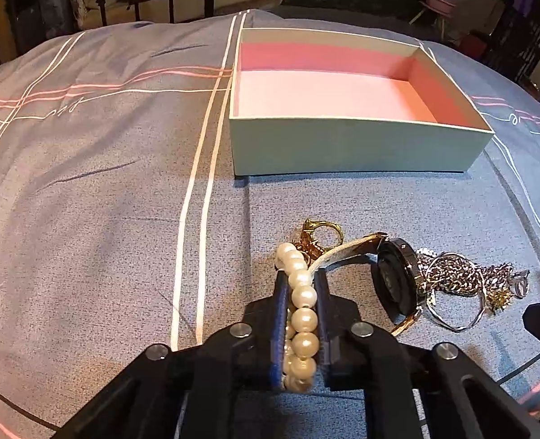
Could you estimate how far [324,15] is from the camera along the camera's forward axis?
1.73 metres

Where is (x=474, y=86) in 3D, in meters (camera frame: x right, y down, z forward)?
(0.308, -0.203, 0.300)

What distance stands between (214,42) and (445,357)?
382mm

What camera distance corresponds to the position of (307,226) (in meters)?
0.16

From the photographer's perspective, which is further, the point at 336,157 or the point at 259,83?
the point at 259,83

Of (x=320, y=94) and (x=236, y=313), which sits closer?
(x=236, y=313)

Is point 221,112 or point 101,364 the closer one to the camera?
point 101,364

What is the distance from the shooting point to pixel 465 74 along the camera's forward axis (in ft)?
1.04

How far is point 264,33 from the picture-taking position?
22.2 cm

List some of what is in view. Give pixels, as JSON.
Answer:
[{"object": "gold ring", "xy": [323, 229]}, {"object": "pearl bracelet", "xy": [302, 300]}]

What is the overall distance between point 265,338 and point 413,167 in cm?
17.2

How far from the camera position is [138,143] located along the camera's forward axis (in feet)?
0.65

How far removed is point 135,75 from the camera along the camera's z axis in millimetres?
261

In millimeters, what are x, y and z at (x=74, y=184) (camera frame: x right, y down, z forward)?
(-151, -25, 172)

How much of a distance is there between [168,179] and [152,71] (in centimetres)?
17.1

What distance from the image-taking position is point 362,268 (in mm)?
147

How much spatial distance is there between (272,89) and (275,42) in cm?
5.1

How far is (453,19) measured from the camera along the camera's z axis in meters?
1.87
